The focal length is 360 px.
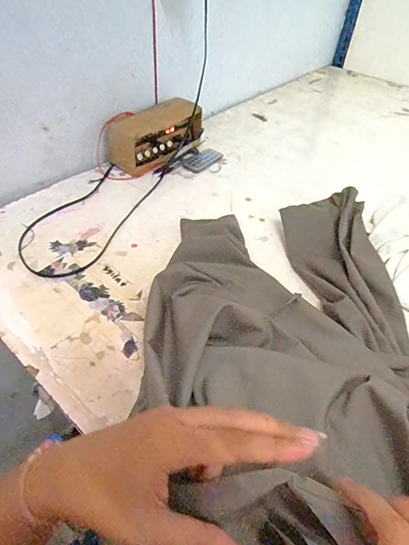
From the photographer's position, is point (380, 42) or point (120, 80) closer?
point (120, 80)

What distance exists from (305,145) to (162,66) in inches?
12.78

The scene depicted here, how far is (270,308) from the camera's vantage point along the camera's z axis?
0.426 m

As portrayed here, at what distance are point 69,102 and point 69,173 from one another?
0.114m

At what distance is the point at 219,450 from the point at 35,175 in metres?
0.547

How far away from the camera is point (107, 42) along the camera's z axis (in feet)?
1.833

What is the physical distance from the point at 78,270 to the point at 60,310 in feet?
0.212

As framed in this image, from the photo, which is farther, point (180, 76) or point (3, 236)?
point (180, 76)

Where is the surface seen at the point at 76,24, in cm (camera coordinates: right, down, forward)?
(-18.2, -35.4, 50.7)

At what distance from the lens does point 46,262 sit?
0.484m

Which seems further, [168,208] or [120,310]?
[168,208]

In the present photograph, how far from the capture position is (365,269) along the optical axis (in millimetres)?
454

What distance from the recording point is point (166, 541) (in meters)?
0.205

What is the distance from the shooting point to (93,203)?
0.571 m

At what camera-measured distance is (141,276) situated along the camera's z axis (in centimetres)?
47.8

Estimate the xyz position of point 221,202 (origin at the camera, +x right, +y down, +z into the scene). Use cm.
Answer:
(2.8, -11.7, 59.6)

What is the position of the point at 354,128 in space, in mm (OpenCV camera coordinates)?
(336, -322, 797)

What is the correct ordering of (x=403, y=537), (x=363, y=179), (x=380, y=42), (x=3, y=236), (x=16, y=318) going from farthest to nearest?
(x=380, y=42)
(x=363, y=179)
(x=3, y=236)
(x=16, y=318)
(x=403, y=537)

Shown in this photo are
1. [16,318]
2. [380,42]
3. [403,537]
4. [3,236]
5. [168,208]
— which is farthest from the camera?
[380,42]

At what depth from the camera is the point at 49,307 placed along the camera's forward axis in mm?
434

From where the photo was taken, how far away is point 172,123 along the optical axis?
0.657 metres

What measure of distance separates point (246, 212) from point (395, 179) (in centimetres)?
30.5

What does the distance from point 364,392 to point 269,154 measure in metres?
0.540
